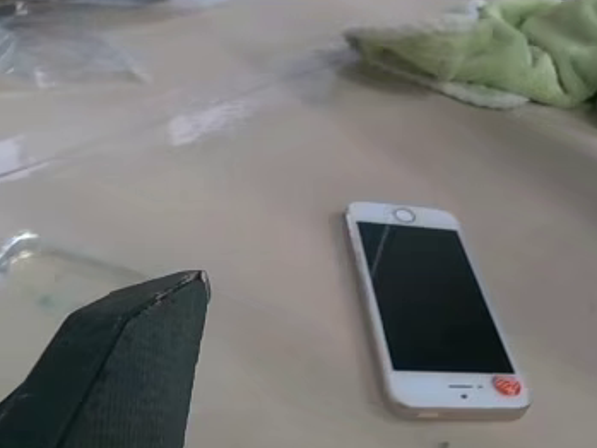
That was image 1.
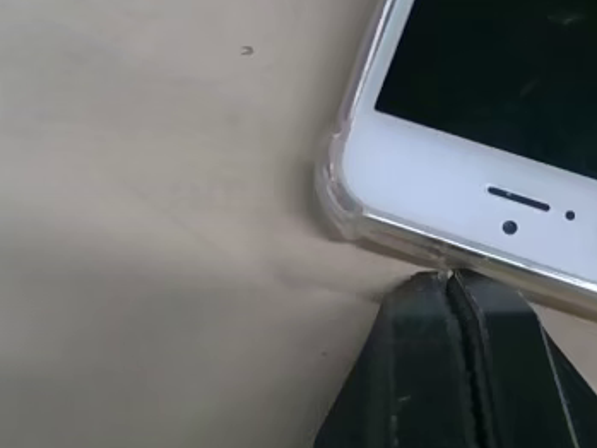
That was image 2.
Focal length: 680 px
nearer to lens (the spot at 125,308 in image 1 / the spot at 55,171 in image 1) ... the spot at 125,308 in image 1
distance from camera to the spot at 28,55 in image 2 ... 0.122 m
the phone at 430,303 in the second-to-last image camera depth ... 0.268 m
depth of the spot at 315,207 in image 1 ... 0.307 m
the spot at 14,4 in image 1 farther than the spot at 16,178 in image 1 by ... 0.075 m
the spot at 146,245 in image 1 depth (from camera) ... 0.265 m
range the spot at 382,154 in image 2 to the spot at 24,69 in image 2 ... 0.063 m
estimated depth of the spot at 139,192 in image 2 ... 0.110 m
